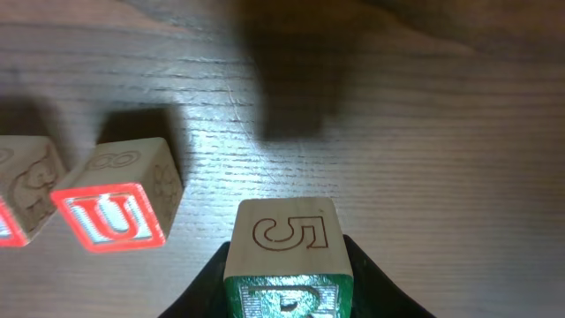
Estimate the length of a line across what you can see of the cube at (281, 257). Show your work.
Physical span: about 3.2 cm
Opposite edges: (227, 257), (348, 257)
Span in the image = 348 - 227 = 121 px
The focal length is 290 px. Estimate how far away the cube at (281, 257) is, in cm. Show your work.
Distance from the camera = focal length * physical span / span in the image = 290 * 3.2 / 121 = 7.7 cm
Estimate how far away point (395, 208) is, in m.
0.14
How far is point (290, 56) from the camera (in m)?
0.10
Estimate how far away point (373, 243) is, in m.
0.16
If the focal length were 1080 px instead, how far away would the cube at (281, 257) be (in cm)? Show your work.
Distance from the camera = focal length * physical span / span in the image = 1080 * 3.2 / 121 = 28.6 cm
